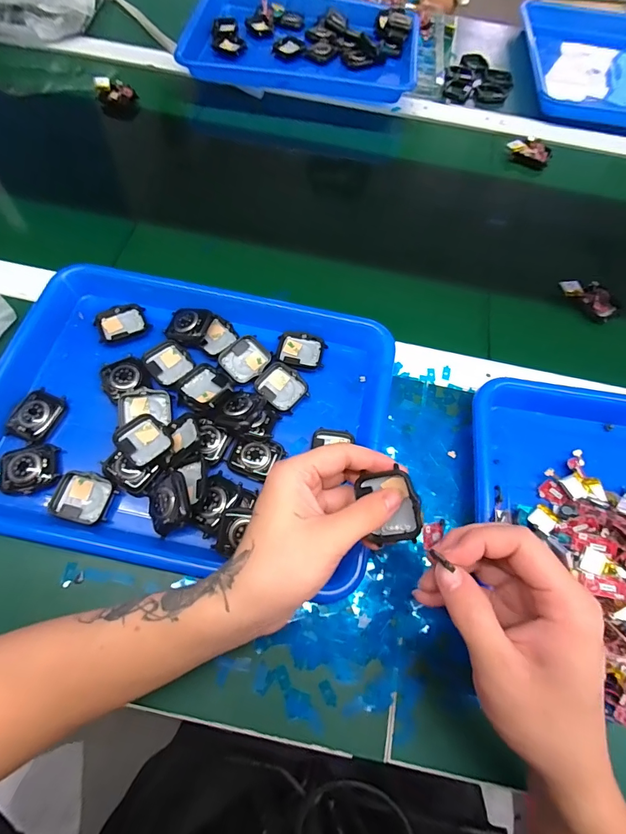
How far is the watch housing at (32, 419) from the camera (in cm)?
34.4
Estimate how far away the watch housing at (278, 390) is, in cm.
36.1
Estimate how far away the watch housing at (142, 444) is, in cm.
32.7
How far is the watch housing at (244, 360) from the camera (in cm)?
37.1
